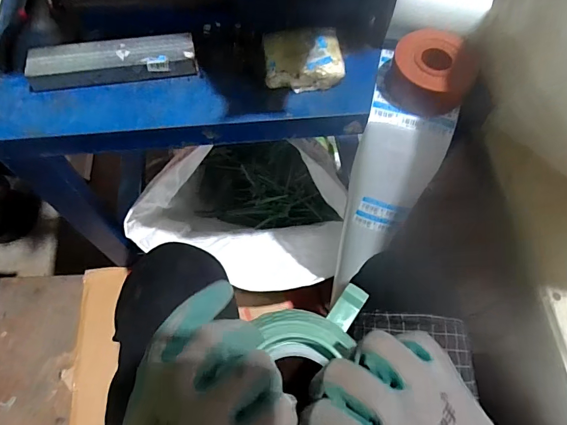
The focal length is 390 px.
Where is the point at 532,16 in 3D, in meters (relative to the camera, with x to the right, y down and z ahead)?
(0.259, -0.203, 0.414)

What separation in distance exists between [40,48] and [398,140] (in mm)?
462

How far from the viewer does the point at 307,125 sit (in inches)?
20.31

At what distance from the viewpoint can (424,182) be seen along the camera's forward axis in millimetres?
532

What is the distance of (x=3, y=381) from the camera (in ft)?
2.676

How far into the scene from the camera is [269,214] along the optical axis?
3.183ft

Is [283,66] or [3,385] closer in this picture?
[283,66]

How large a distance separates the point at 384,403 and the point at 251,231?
0.704 meters

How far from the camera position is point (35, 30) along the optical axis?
0.524 meters

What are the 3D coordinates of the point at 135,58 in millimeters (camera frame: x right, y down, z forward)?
(-183, -190, 481)

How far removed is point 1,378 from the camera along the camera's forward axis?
81.7cm

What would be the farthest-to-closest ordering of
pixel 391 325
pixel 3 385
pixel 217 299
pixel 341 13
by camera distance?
1. pixel 3 385
2. pixel 341 13
3. pixel 391 325
4. pixel 217 299

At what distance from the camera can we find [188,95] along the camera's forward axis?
1.625ft

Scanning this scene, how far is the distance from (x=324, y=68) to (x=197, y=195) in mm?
719

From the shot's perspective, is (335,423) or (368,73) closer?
(335,423)

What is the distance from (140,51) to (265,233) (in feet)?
1.626

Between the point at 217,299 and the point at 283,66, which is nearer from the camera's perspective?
the point at 217,299

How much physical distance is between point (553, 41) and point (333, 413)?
0.397 m

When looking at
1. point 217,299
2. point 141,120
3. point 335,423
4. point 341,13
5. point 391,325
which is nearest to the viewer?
point 335,423

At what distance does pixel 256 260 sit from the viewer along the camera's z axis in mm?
800

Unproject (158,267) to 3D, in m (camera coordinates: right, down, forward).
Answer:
(-0.140, 0.062, 0.438)

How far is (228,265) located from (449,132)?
47.1 centimetres

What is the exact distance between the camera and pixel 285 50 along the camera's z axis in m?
0.499
